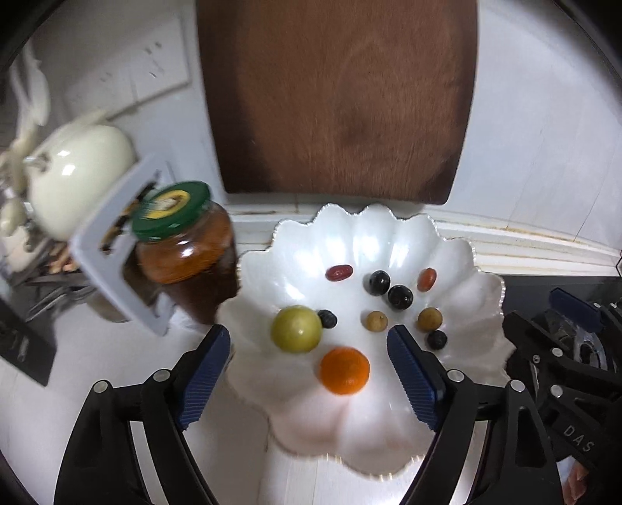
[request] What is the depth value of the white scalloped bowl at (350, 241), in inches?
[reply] 11.6 inches
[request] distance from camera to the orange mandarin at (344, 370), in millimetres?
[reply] 183 millimetres
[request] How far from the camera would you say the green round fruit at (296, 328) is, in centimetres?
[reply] 20.5 centimetres
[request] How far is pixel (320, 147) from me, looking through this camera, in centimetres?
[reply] 22.0 centimetres
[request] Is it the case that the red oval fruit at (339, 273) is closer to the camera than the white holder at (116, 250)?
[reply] no
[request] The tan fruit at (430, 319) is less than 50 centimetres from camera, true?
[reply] yes
